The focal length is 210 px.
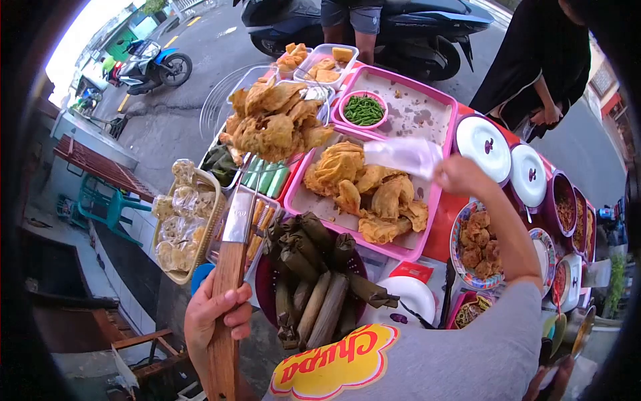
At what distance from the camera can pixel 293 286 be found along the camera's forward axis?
0.433 metres

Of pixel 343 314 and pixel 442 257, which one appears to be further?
pixel 442 257

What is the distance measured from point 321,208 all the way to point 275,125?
0.277 metres

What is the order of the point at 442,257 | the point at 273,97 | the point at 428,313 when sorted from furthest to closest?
the point at 442,257 → the point at 428,313 → the point at 273,97

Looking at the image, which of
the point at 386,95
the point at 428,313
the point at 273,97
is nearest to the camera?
the point at 273,97

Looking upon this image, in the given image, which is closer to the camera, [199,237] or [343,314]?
[343,314]

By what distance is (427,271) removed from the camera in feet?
1.455

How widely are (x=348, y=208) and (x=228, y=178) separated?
0.363m

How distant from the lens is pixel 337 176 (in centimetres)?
47.2

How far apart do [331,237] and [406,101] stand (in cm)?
50.1

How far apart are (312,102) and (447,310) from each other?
570 mm

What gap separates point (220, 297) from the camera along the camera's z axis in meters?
0.175

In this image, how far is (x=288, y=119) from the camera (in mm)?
309

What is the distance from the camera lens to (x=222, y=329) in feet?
0.549

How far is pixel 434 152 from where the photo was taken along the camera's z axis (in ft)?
1.375

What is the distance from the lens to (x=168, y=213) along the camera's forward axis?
517 millimetres

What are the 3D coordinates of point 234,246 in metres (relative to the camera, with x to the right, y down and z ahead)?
(-0.115, 0.047, 0.230)

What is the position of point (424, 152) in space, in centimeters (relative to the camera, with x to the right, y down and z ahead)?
(21.5, -12.4, 41.4)

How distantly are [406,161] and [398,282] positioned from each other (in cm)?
27.2

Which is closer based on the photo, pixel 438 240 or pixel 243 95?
pixel 243 95

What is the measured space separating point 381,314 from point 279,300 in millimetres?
233

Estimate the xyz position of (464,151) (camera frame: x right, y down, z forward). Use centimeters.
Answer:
(35.9, -15.0, 43.7)

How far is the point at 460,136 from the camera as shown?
0.445 meters
